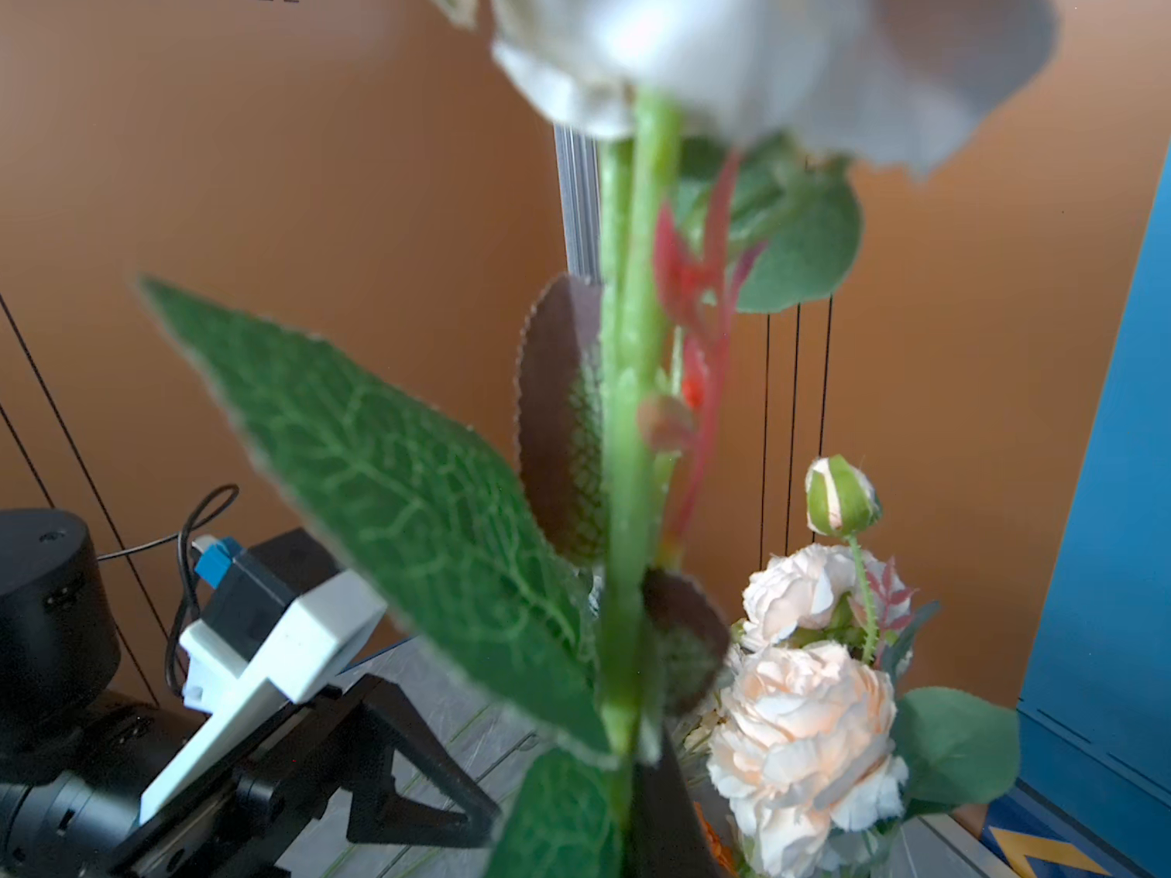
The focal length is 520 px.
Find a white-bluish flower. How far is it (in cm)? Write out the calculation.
Position in the image: (805, 763)
Endpoints: (722, 795), (895, 708)
Size in the image = sqrt((895 - 722)^2 + (795 - 708)^2) = 194 px
Real size: about 6.9 cm
Distance = focal length * real size / size in the image = 520 * 6.9 / 194 = 18.5 cm
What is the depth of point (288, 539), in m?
0.191
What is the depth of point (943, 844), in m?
0.484
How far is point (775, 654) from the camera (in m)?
0.207
